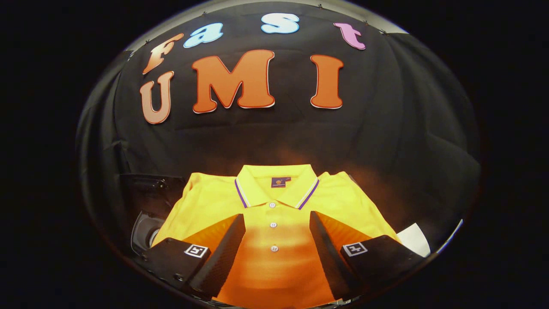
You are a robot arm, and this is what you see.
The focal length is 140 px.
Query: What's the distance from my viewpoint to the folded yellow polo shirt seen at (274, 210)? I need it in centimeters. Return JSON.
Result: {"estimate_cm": 19.6}
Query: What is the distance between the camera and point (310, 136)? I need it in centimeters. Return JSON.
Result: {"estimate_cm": 64.5}
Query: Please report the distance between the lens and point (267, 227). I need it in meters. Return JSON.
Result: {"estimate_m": 0.166}
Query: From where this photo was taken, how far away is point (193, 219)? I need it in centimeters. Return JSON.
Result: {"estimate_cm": 16.7}
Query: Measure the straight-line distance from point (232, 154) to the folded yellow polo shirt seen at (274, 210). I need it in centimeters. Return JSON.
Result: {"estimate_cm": 52.0}
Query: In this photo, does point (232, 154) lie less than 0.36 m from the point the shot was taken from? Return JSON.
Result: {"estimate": false}
